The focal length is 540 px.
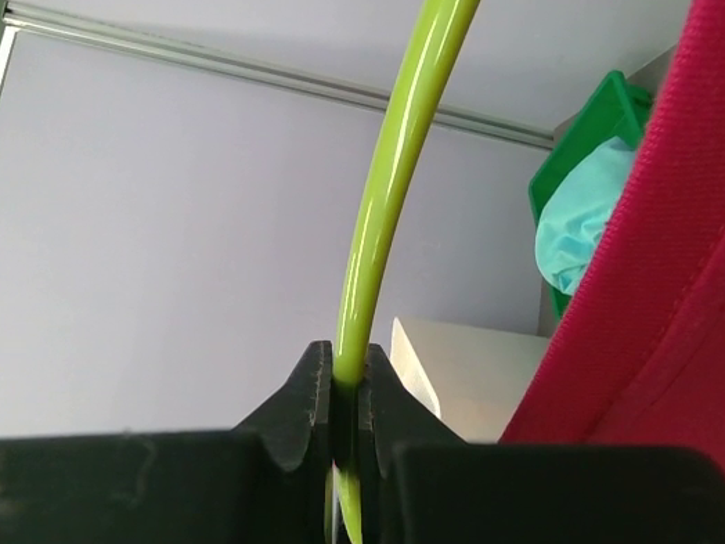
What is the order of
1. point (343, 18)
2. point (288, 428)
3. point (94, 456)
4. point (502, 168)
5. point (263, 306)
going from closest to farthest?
point (94, 456)
point (288, 428)
point (343, 18)
point (263, 306)
point (502, 168)

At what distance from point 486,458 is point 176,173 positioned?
0.906m

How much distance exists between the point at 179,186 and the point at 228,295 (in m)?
0.192

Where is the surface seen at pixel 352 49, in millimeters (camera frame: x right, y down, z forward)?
(-16, -346, 852)

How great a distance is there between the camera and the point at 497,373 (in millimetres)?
700

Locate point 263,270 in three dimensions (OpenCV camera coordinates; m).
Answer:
(-0.161, -0.002, 0.881)

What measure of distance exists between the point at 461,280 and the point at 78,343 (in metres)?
0.629

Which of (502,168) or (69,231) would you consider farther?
(502,168)

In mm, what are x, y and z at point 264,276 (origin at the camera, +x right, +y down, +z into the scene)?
(-158, 7, 880)

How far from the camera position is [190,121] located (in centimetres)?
88.8

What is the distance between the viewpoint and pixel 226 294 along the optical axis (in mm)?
860

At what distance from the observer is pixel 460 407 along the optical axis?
0.601 meters

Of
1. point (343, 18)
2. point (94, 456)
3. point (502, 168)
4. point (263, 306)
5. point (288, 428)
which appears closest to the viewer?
point (94, 456)

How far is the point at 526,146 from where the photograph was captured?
1037mm

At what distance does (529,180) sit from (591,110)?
0.233 metres

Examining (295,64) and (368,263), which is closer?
(368,263)

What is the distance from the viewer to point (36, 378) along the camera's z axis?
2.542ft

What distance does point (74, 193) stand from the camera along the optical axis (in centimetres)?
82.8

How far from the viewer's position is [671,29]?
2.343 ft

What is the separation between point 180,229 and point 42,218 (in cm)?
20.1

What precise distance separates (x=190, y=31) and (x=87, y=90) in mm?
187

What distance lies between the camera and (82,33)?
850 millimetres
